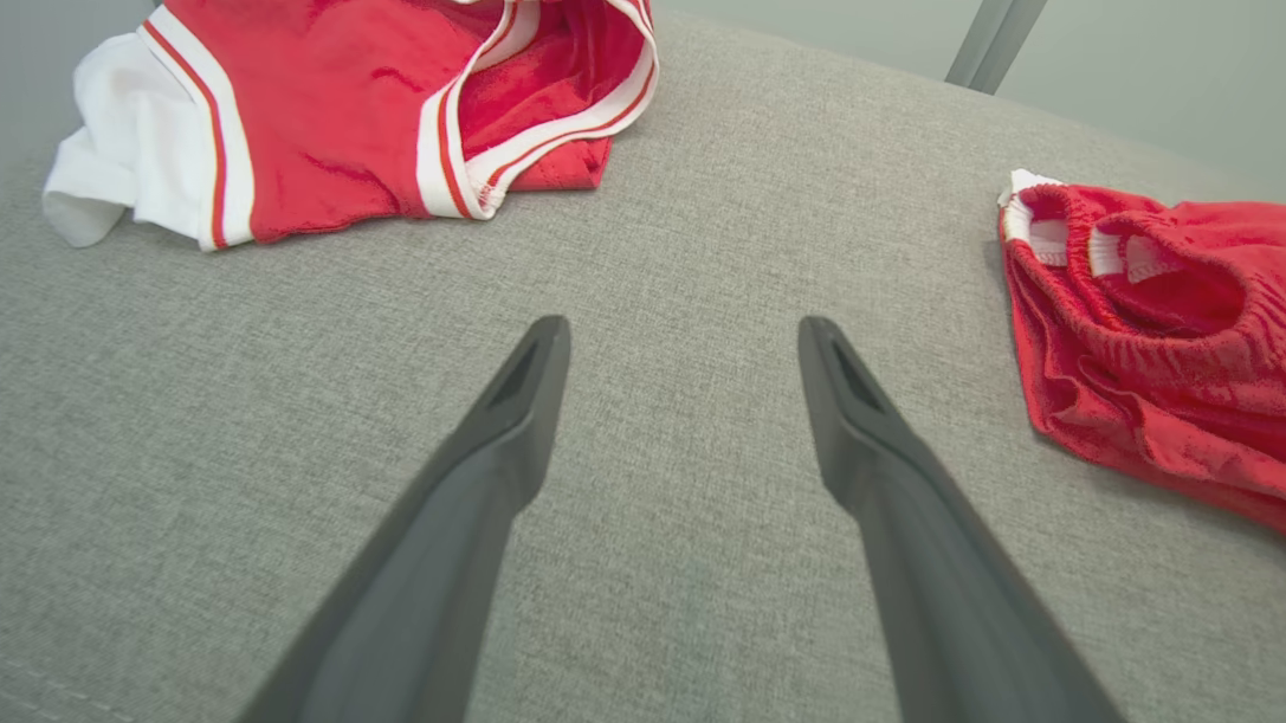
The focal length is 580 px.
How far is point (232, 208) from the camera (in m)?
0.197
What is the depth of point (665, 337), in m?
0.195
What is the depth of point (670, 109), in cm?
29.7
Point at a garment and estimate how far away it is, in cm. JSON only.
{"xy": [406, 83], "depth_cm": 23.7}
